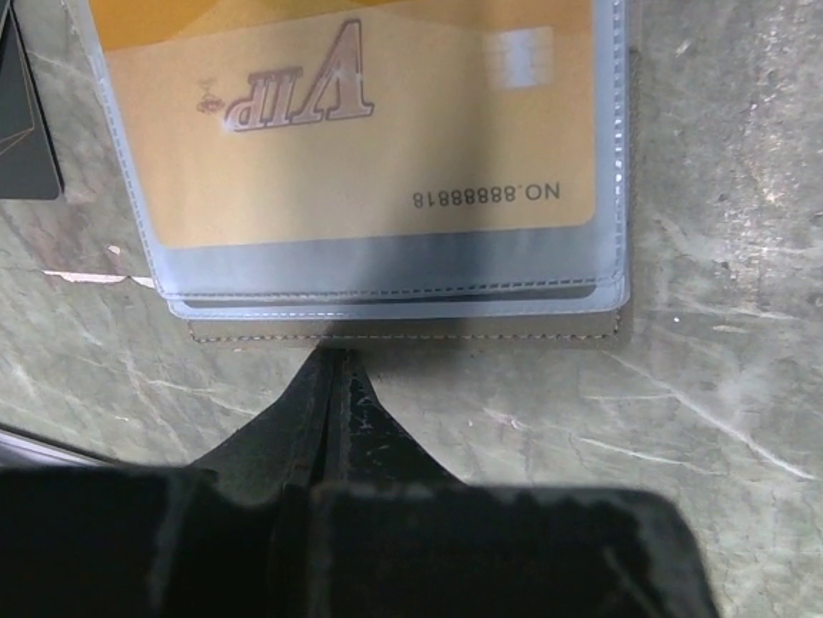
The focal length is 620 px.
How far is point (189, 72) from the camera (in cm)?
11.2
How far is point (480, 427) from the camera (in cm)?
15.2
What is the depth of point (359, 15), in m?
0.100
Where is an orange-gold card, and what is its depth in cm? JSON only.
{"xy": [350, 79], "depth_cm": 10.5}
